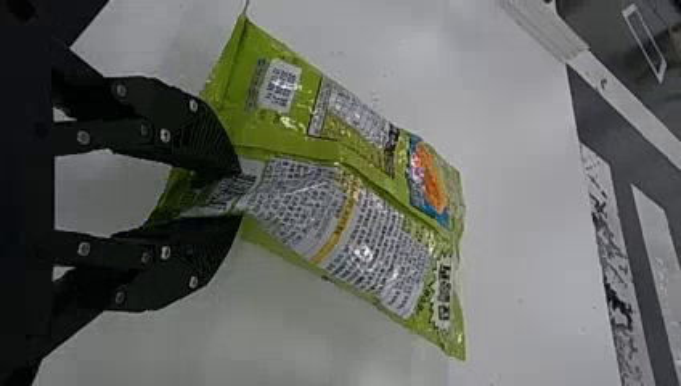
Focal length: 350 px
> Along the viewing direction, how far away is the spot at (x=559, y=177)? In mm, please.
482 millimetres
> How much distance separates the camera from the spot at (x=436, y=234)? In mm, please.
245 millimetres
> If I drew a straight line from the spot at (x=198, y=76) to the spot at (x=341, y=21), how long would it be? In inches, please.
6.6 inches
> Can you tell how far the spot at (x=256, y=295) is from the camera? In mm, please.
215 millimetres
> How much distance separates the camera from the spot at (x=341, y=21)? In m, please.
0.346 metres
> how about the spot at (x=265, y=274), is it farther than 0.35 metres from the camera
nope
